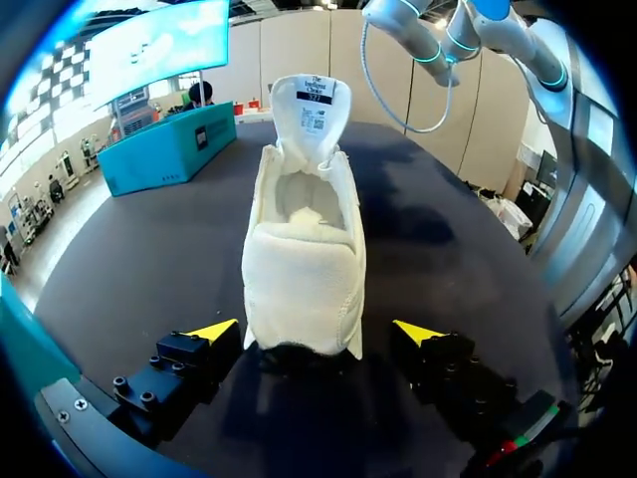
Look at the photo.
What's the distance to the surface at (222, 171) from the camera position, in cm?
roughly 40.6 cm
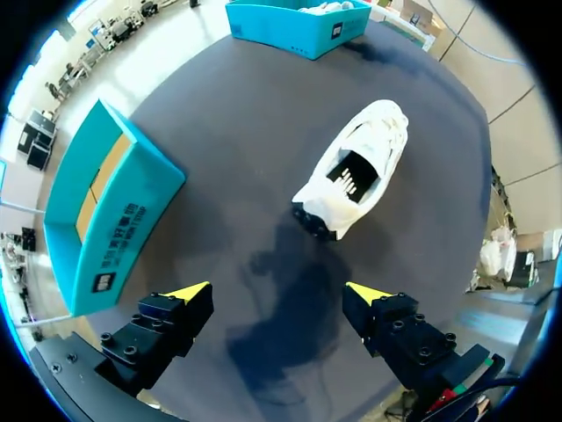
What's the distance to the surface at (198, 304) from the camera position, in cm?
roughly 8.8 cm
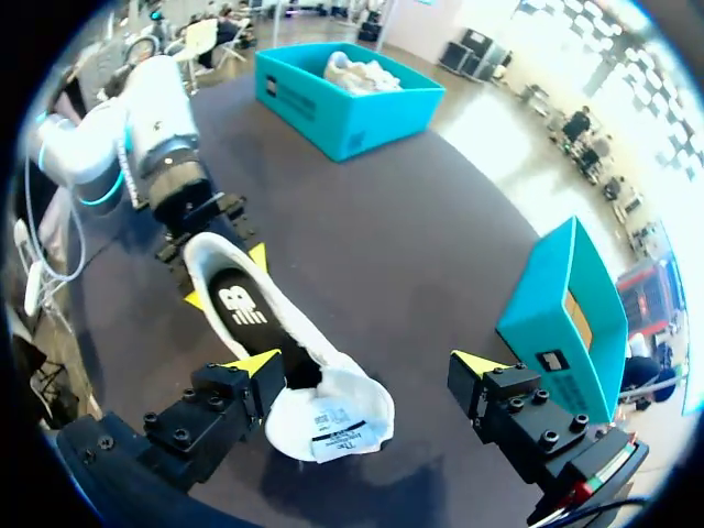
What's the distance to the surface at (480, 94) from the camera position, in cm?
roughly 322.2 cm
